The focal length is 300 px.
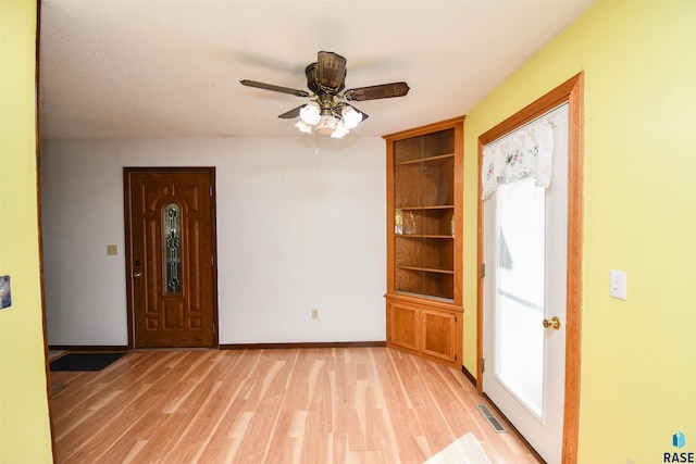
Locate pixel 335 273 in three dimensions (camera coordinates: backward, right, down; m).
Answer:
(-3.56, -0.15, 0.48)

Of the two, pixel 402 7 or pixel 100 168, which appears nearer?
pixel 402 7

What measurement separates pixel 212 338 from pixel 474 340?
287cm

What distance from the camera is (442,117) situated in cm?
290

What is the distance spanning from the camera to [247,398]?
8.29 feet

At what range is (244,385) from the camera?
274 cm

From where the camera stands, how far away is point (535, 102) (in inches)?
70.3

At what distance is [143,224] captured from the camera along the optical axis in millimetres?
3551

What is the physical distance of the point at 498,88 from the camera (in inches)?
88.4

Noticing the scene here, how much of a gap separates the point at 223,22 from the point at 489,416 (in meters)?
3.02

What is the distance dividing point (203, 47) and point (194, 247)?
2441 mm

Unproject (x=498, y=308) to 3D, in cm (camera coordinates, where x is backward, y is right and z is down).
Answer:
(-234, 116, 59)

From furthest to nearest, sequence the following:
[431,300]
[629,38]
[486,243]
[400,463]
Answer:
[431,300] > [486,243] > [400,463] > [629,38]

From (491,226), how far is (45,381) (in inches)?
111

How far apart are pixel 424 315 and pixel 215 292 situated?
2381 millimetres

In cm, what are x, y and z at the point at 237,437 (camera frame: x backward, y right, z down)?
(-205, -74, 139)

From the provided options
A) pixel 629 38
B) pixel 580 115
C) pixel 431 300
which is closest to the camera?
pixel 629 38

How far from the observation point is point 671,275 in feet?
3.53

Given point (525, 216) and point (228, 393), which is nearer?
point (525, 216)

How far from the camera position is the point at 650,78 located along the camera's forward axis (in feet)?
3.74

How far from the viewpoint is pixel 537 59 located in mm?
1782

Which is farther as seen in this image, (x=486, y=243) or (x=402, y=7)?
(x=486, y=243)

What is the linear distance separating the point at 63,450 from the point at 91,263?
226 centimetres
